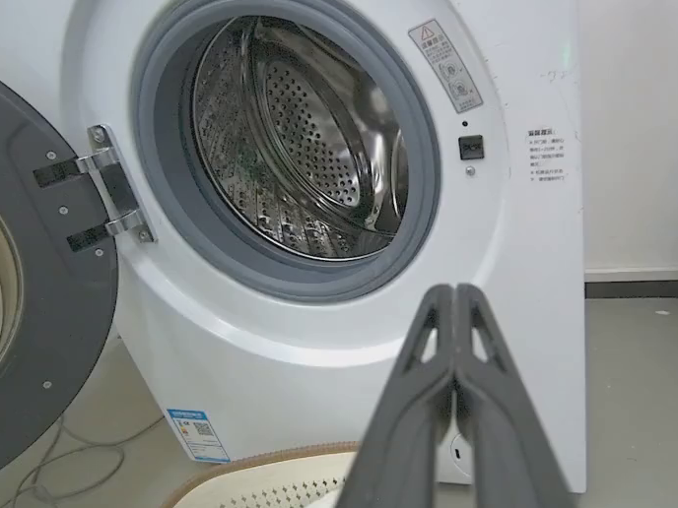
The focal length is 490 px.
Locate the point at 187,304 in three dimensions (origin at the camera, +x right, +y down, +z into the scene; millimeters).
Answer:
(-186, 64, 662)

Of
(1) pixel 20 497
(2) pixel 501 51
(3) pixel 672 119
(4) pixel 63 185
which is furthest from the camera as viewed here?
(1) pixel 20 497

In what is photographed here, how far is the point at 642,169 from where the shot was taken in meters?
0.803

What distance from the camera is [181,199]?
611 millimetres

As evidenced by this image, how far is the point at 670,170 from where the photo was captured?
78.2 centimetres

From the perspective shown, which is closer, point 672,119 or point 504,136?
point 504,136

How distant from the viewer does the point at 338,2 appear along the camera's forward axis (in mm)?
431

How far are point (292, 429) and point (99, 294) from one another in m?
0.293

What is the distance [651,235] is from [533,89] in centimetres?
65.9

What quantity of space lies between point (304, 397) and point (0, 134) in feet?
1.380

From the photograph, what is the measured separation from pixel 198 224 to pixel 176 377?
241 millimetres

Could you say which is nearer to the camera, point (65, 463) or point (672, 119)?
point (672, 119)

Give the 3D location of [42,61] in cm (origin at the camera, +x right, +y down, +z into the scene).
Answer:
(-29.7, -19.6, 56.3)

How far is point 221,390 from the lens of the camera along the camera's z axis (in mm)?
703

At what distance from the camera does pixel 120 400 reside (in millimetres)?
1114

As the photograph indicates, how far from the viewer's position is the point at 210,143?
66.6cm

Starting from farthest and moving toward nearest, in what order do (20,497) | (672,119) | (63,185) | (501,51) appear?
(20,497) > (672,119) > (63,185) > (501,51)

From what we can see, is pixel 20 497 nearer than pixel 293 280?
No

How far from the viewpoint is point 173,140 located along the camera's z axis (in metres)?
0.603

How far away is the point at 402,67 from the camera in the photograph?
432 mm

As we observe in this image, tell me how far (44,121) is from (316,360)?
1.243ft

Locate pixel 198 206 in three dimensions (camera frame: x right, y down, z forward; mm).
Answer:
(-164, -57, 633)

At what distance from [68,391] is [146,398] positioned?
20.17 inches
